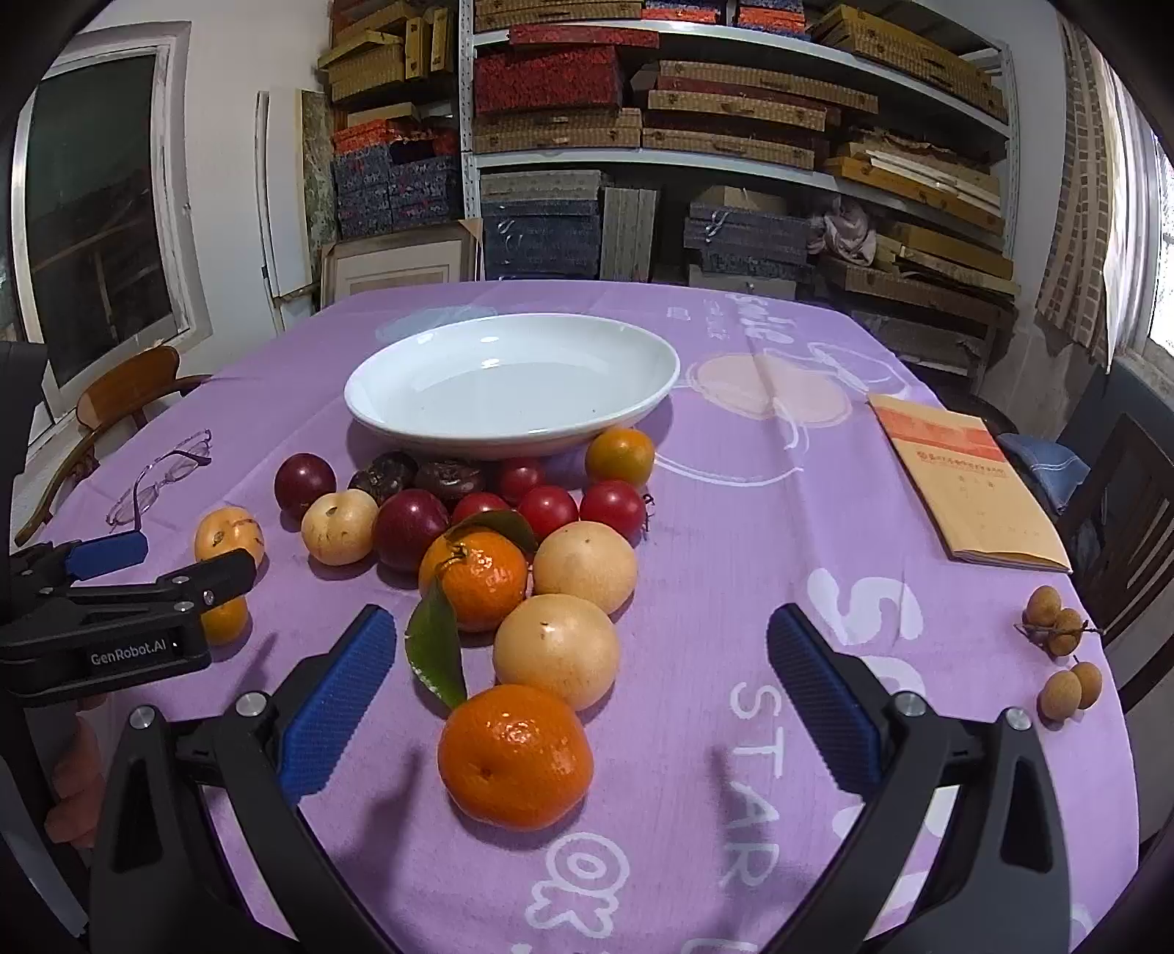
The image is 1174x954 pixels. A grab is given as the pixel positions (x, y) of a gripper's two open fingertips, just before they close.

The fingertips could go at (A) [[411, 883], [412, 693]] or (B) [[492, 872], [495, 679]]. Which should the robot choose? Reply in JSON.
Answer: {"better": "B", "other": "misses"}

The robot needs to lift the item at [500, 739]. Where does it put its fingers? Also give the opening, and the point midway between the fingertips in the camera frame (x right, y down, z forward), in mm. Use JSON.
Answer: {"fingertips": [[423, 802], [613, 732]], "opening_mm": 70, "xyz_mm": [-20, 95, 126]}

